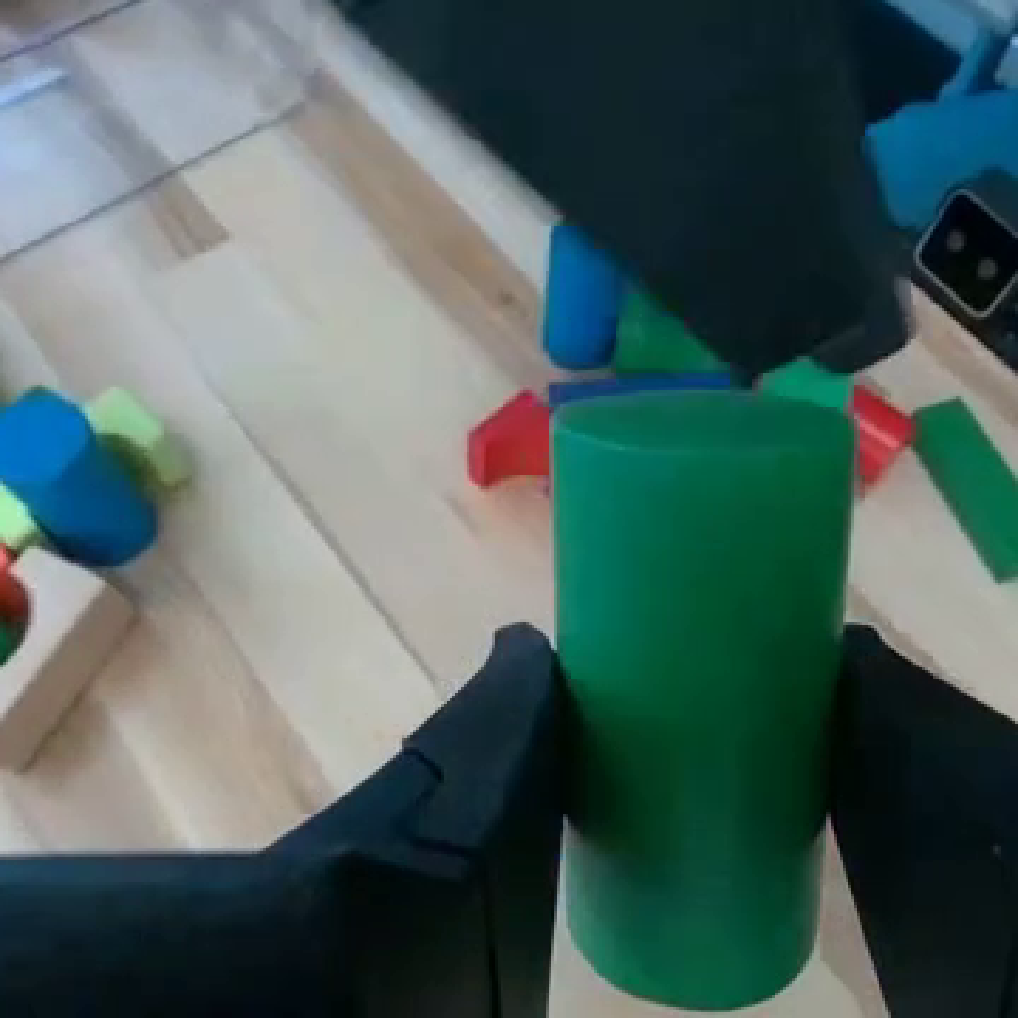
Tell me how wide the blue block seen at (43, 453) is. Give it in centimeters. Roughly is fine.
3 centimeters
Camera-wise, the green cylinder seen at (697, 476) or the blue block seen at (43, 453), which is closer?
the green cylinder
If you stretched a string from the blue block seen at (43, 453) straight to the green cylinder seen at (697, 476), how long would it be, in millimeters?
256 millimeters
